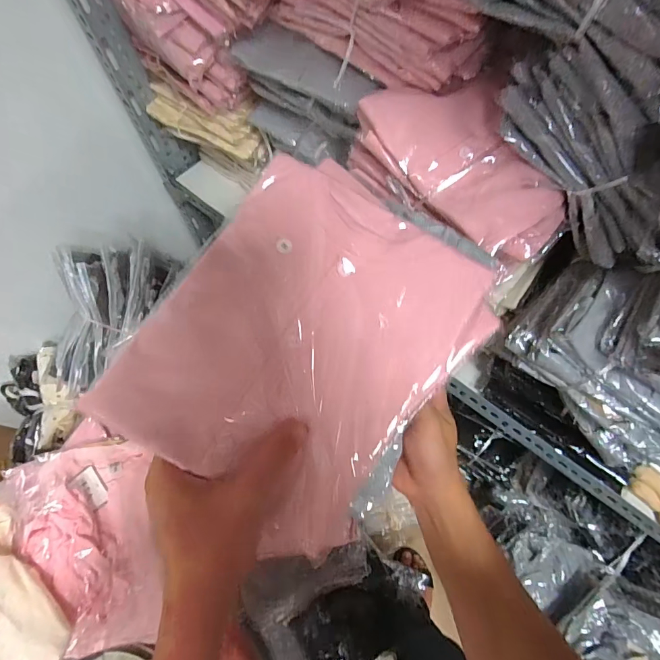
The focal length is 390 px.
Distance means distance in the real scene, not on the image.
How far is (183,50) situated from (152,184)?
31.7 cm

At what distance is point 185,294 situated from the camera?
0.935ft

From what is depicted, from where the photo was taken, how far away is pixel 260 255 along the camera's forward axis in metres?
0.305

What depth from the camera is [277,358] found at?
30.0 cm

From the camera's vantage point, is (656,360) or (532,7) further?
(656,360)

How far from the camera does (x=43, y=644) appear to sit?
1.558 ft

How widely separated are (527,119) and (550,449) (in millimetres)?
454

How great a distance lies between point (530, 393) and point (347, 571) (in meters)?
0.445

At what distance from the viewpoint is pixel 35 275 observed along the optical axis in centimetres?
76.7

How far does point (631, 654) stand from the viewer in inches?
29.75

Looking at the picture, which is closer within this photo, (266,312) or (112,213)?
(266,312)

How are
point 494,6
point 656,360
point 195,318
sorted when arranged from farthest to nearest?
point 656,360
point 494,6
point 195,318

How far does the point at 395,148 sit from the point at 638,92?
18.5 centimetres

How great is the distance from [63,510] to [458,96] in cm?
67.1

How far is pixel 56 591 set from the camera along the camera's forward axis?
0.478 meters

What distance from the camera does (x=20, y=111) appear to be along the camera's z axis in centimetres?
60.3

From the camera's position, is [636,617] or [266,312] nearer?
[266,312]

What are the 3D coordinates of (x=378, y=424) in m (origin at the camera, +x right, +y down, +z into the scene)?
(0.036, 0.069, 0.287)

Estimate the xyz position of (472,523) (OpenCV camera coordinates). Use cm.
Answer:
(12.6, 17.1, 34.5)

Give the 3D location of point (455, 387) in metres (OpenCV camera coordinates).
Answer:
(0.201, 0.091, 0.627)

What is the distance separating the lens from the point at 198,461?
265 millimetres

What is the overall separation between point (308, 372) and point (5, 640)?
0.554 metres

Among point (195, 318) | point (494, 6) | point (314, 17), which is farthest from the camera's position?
point (314, 17)
